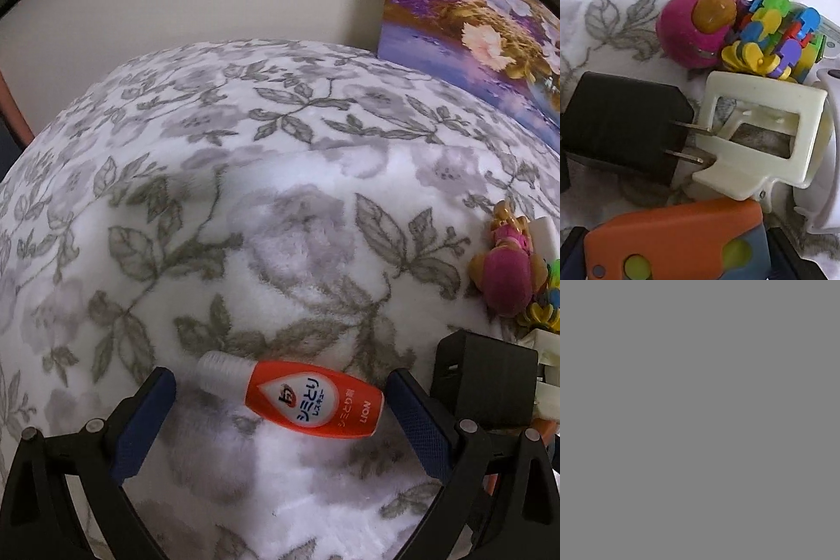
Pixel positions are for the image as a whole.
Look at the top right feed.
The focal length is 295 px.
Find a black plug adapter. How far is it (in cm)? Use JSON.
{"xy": [628, 124], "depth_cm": 11.5}
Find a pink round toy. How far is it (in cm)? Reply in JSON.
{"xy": [692, 31], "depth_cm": 12.1}
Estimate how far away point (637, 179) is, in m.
0.14
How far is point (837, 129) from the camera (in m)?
0.08
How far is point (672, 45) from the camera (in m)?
0.13
